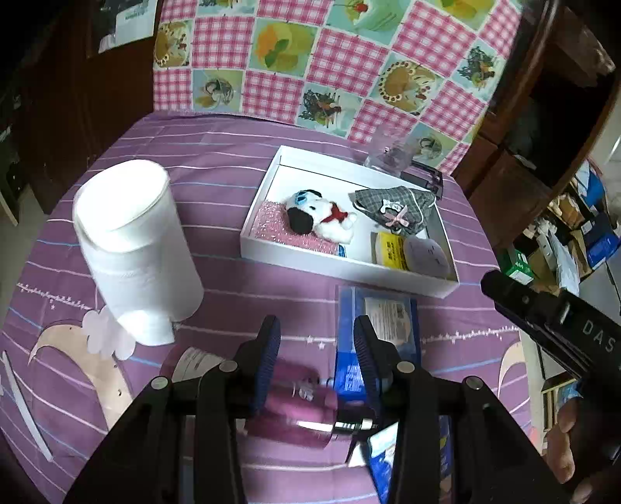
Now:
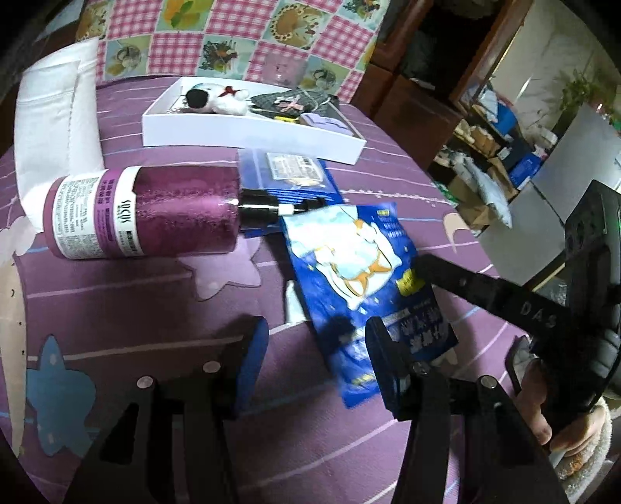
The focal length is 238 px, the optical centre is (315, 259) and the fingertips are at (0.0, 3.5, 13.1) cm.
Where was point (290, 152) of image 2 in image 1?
[387, 294]
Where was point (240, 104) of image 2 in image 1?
[346, 233]
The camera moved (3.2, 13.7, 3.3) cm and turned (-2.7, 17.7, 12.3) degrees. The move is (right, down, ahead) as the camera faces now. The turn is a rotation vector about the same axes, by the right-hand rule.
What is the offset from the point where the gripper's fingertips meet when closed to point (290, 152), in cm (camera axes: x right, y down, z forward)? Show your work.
Match in image 1: (387, 294)
Lens distortion: small
Corrected for the turn = (387, 294) rotated by (2.7, -17.7, -12.3) degrees = (316, 274)
Parallax in y = 274 − 152 = 122 px
Pixels from centre = 274 − 259 = 15 px
Depth = (focal length × move down − pixels from centre × move ahead) ÷ parallax = (238 × 13.7 − 15 × 3.3) ÷ 122 = (3260.6 − 49.5) ÷ 122 = 3211.1 ÷ 122 = 26.3 cm
Right of the camera ≈ -3.0 cm
Down from the camera ≈ -12.8 cm
Offset = (right, down, depth) − fingertips = (-3.0, -12.8, 26.3) − (0.0, 3.5, 13.1) = (-3.0, -16.3, 13.2) cm
Would closing now pinch that exact spot? no
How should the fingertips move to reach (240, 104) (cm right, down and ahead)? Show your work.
Match in image 1: (346, 233)
Lens distortion: too large to triangulate
Depth by eye ≈ 21.5 cm
Right of the camera ≈ -8.4 cm
Down from the camera ≈ -17.4 cm
Offset = (right, down, depth) − fingertips = (-8.4, -17.4, 21.5) − (0.0, 3.5, 13.1) = (-8.4, -20.9, 8.4) cm
Would closing now pinch that exact spot? no
